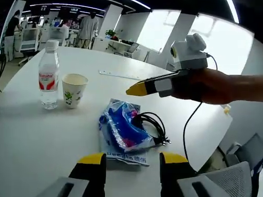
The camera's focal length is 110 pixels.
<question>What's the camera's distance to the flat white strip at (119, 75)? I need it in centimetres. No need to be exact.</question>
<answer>61 centimetres</answer>
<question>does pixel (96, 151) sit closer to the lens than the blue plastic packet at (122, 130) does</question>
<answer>yep</answer>
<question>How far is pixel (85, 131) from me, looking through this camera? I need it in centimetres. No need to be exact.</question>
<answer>24 centimetres</answer>
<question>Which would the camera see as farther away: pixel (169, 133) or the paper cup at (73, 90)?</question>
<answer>pixel (169, 133)</answer>
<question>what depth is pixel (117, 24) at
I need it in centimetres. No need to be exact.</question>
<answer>541 centimetres</answer>
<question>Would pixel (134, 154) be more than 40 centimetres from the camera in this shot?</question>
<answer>nope</answer>
